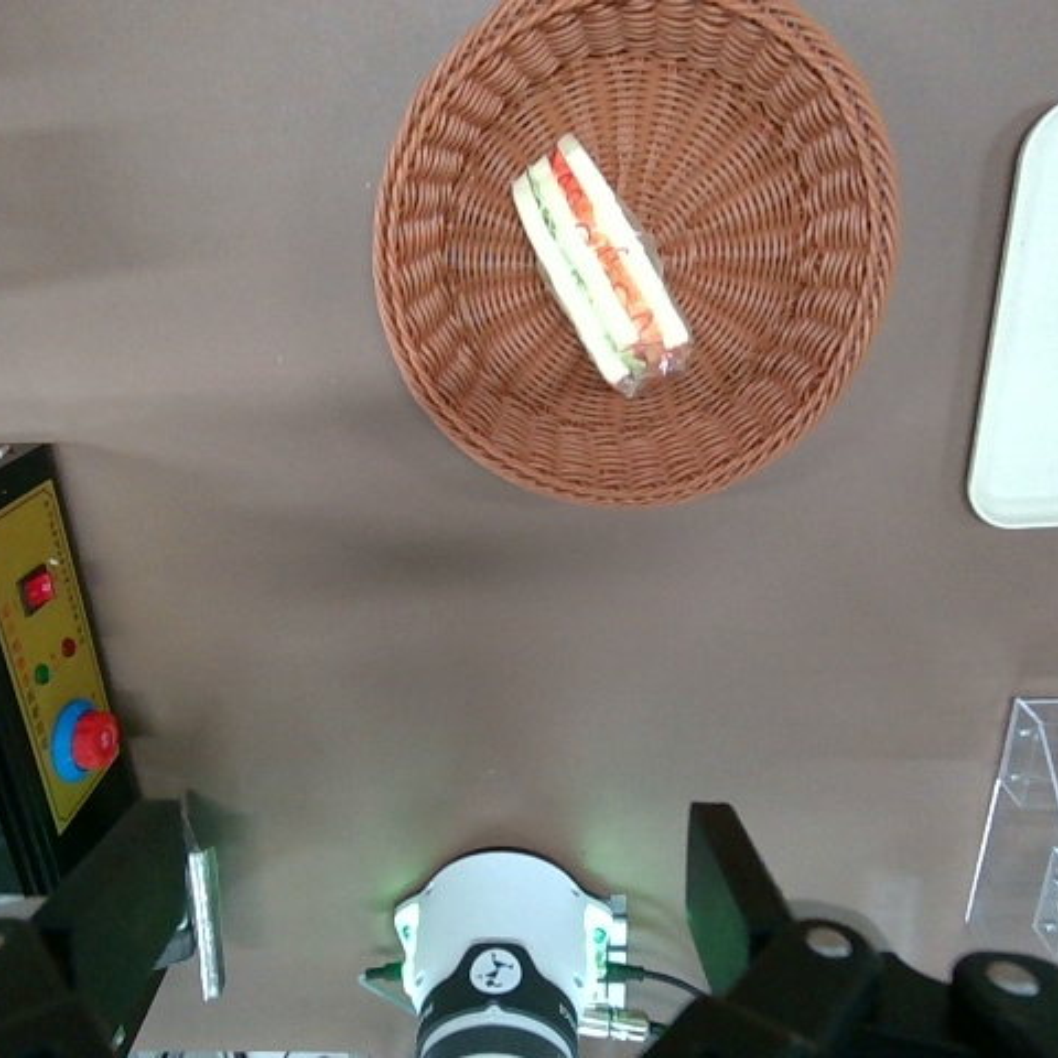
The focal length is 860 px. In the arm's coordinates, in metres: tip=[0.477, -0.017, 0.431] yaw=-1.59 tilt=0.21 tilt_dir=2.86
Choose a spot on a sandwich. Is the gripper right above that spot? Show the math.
Sandwich: at (602, 265)
Spot straight below the gripper: (517, 388)
Error right in the image ≈ 0.048 m
Error up in the image ≈ 0.081 m
Image right, in the arm's axes = (cos(yaw), sin(yaw)) = (cos(-1.59), sin(-1.59)) = (-0.019, -1.000)
Image up, in the arm's axes = (-sin(yaw), cos(yaw)) = (1.000, -0.019)
Move = error right × image right + error up × image up = 0.048 × (-0.019, -1.000) + 0.081 × (1.000, -0.019) = (0.080, -0.050) m
New position = tip + move = (0.477, -0.017) + (0.080, -0.050) = (0.557, -0.067) m
Length of the move = √(0.080² + (-0.050)²) = 0.094 m
Lined up (within 0.02 m)? 0.094 ≥ 0.02, so no
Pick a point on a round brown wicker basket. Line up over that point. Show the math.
Round brown wicker basket: at (457, 331)
Spot straight below the gripper: (517, 388)
Error right in the image ≈ -0.037 m
Error up in the image ≈ 0.037 m
Image right, in the arm's axes = (cos(yaw), sin(yaw)) = (cos(-1.59), sin(-1.59)) = (-0.019, -1.000)
Image up, in the arm's axes = (-sin(yaw), cos(yaw)) = (1.000, -0.019)
Move = error right × image right + error up × image up = -0.037 × (-0.019, -1.000) + 0.037 × (1.000, -0.019) = (0.038, 0.036) m
New position = tip + move = (0.477, -0.017) + (0.038, 0.036) = (0.515, 0.019) m
Length of the move = √(0.038² + 0.036²) = 0.052 m
Lined up before the move (within 0.02 m)? 0.052 ≥ 0.02, so no
